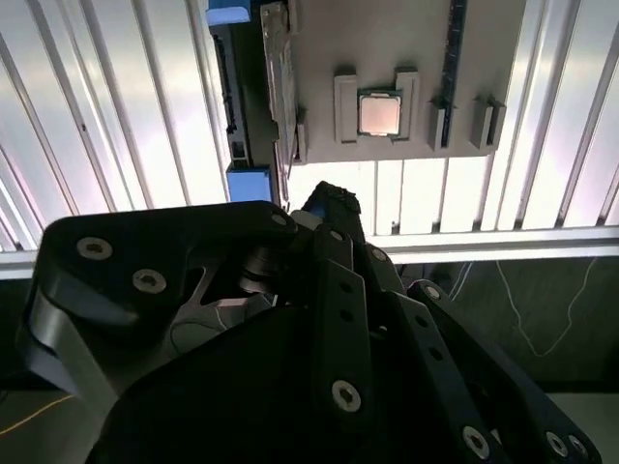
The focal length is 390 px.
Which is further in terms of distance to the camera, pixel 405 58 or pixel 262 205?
pixel 405 58

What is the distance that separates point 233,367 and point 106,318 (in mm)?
24

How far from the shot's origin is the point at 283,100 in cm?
20.8

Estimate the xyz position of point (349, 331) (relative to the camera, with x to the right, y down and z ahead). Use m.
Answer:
(0.009, 0.021, 0.080)

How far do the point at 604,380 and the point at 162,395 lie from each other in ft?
7.63

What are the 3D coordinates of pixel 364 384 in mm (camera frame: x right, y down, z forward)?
(10, 27, 68)

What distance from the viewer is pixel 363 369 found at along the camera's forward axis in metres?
0.07

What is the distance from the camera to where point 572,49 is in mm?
293

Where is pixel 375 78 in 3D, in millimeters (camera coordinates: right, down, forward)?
(53, -118, 298)

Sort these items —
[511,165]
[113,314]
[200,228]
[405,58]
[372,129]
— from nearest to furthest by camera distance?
1. [113,314]
2. [200,228]
3. [405,58]
4. [372,129]
5. [511,165]

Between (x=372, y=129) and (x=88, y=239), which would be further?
(x=372, y=129)

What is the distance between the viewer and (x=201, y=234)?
9.2cm

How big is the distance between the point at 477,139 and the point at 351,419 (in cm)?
29.8

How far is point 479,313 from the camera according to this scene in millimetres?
1550

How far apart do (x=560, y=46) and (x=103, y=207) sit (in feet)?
1.40

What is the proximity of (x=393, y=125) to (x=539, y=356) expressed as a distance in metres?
1.80

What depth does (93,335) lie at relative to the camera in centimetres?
6.8

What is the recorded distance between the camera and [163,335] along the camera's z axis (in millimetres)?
74

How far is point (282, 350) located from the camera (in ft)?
0.25

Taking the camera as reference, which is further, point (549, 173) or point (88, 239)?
point (549, 173)

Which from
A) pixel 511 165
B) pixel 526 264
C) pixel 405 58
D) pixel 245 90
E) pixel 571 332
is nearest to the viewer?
pixel 245 90

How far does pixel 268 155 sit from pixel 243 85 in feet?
0.11

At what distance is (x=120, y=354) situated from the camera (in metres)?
0.07
